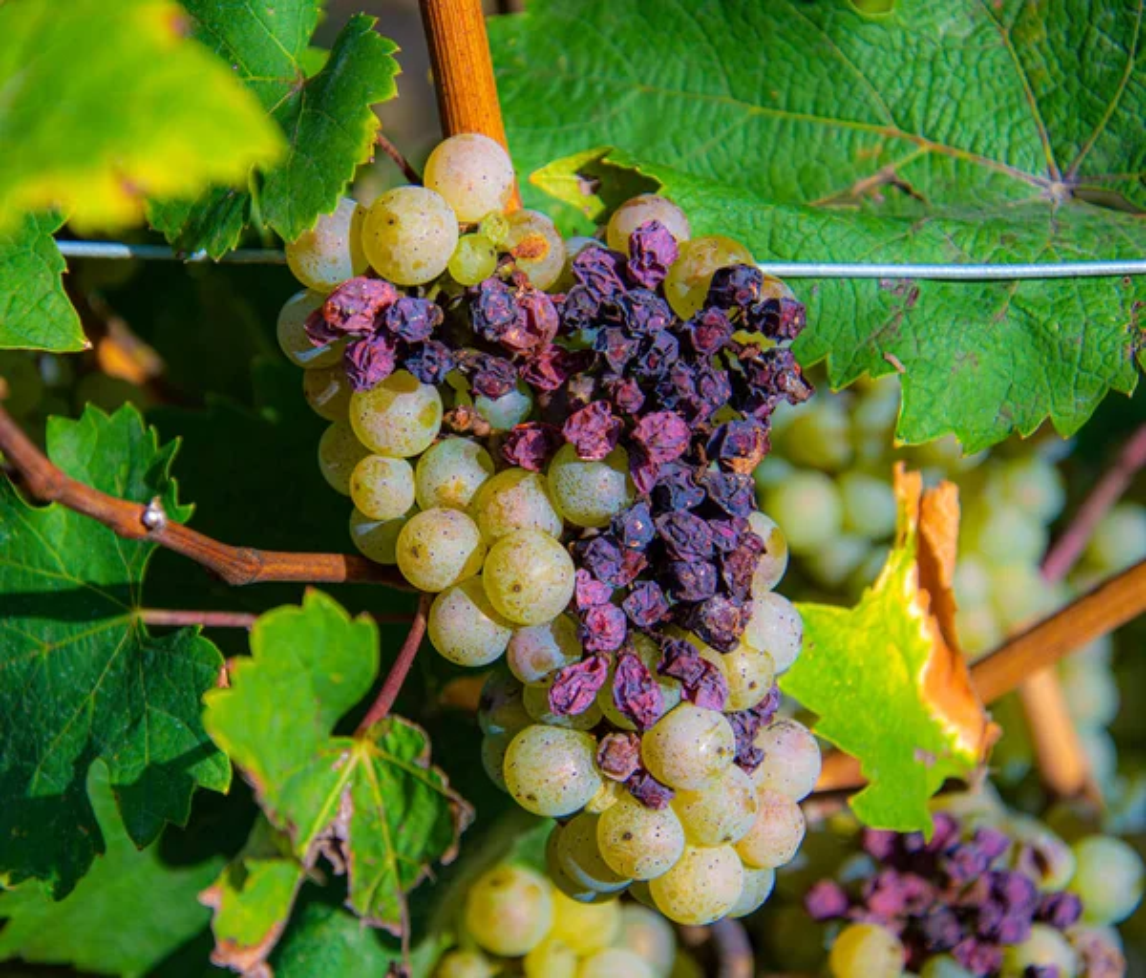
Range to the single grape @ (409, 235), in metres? approximately 0.26 metres
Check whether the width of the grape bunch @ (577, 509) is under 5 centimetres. no
